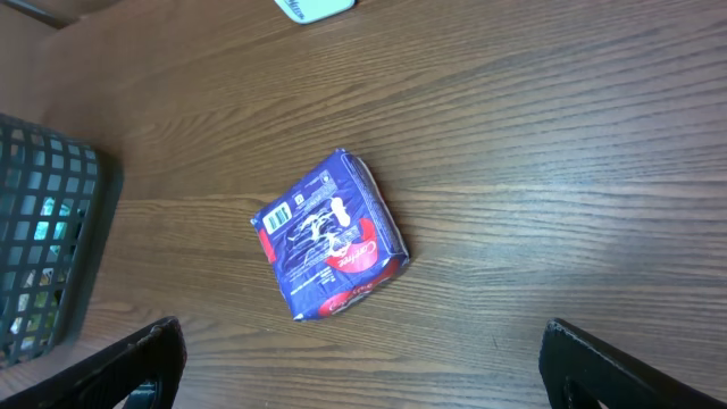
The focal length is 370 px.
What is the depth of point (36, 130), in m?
0.543
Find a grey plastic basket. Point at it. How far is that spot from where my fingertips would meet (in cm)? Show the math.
Where the fingertips would meet: pixel (359, 338), depth ~ 9.5 cm
Grey plastic basket: pixel (59, 176), depth ~ 56.4 cm
Forward = object depth - fingertip depth = 56.4 - 9.5 = 46.9 cm
Right of the fingertips ~ -46.5 cm
Down from the fingertips ~ -7.5 cm
Total distance = sqrt(forward**2 + right**2 + down**2) = sqrt(46.9**2 + (-46.5)**2 + (-7.5)**2) = 66.5 cm
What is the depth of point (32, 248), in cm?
53.4
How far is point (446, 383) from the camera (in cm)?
33.2
